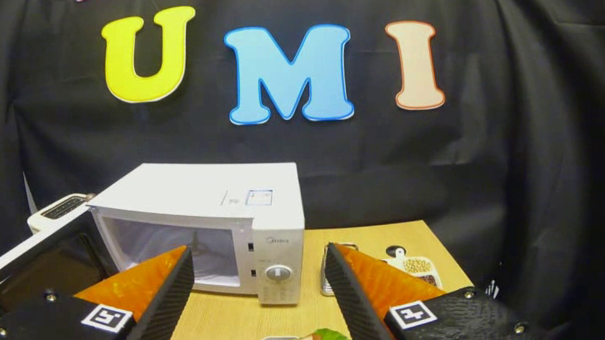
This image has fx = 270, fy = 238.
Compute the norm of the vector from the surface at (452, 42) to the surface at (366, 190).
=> 62.9 centimetres
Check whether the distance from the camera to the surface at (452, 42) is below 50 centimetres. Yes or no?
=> No
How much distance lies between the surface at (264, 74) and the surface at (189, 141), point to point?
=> 31.2 centimetres
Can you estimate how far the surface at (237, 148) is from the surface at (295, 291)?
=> 48.0 centimetres
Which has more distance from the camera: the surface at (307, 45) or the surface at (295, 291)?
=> The surface at (307, 45)
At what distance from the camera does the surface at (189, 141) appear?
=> 72.5 centimetres
